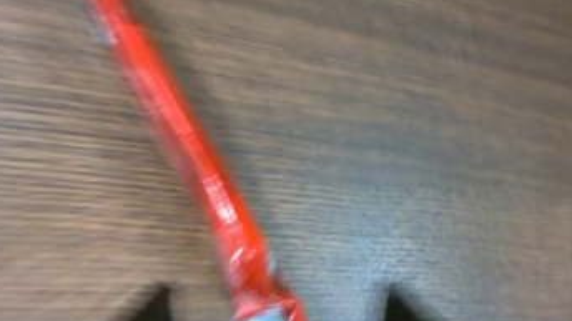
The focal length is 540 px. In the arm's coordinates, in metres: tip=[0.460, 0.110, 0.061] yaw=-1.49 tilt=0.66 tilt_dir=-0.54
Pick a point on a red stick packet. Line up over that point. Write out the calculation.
Red stick packet: at (270, 311)
Going straight down, the gripper lands at: (180, 247)
Error right in the image ≈ 0.029 m
Error up in the image ≈ -0.021 m
Image right, in the arm's axes = (cos(yaw), sin(yaw)) = (cos(-1.49), sin(-1.49)) = (0.081, -0.997)
Image up, in the arm's axes = (-sin(yaw), cos(yaw)) = (0.997, 0.081)
Move = error right × image right + error up × image up = 0.029 × (0.081, -0.997) + (-0.021) × (0.997, 0.081) = (-0.019, -0.031) m
Goal = tip + move = (0.460, 0.110) + (-0.019, -0.031) = (0.441, 0.079) m
Length of the move = √((-0.019)² + (-0.031)²) = 0.036 m
Lined up before the move (within 0.02 m)? 0.036 ≥ 0.02, so no
